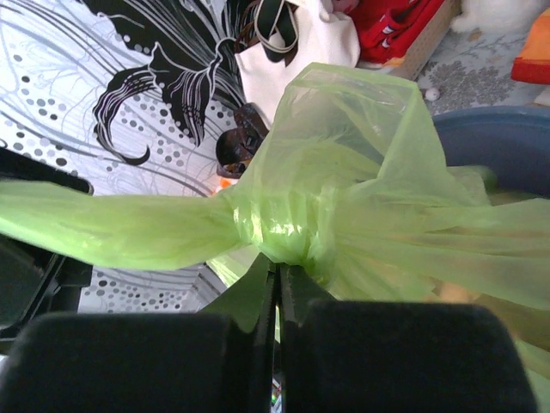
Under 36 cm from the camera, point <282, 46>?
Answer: no
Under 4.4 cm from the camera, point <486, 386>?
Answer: yes
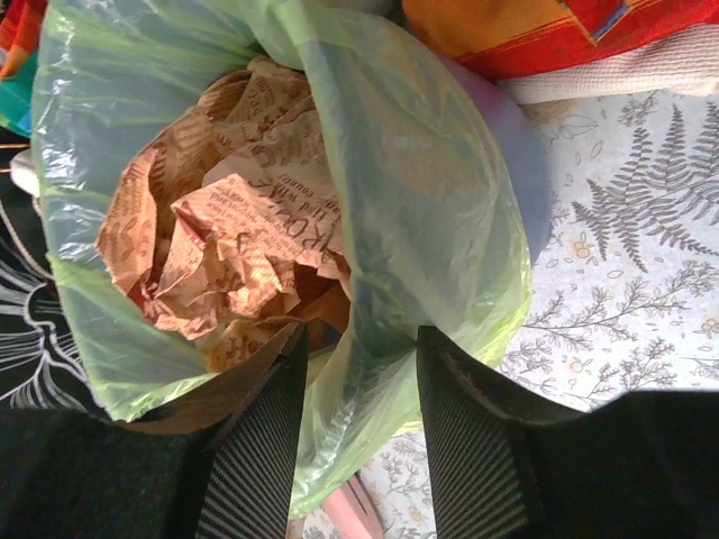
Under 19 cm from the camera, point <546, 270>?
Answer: no
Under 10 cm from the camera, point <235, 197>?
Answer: no
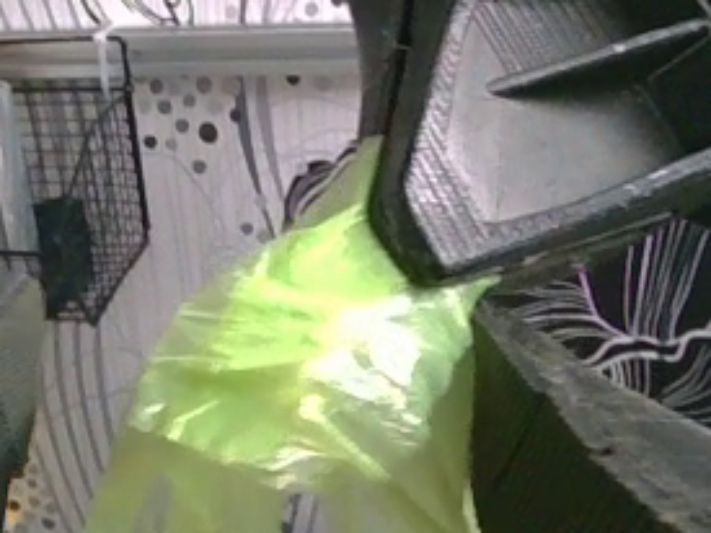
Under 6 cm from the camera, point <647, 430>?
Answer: no
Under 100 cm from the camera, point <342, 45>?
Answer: yes
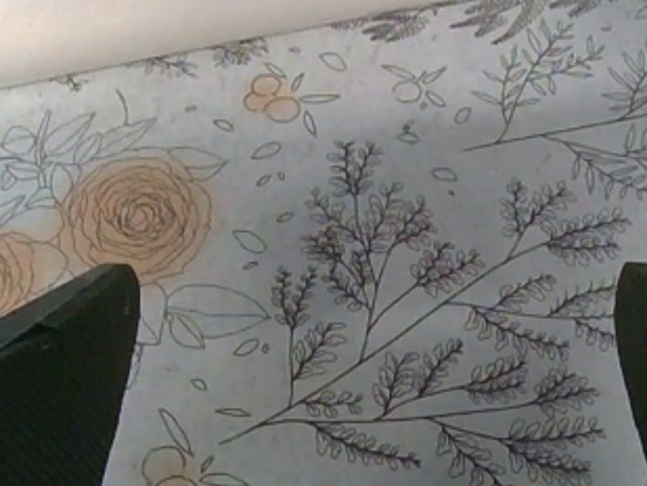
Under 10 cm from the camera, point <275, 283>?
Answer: no
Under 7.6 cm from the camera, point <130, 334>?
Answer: no
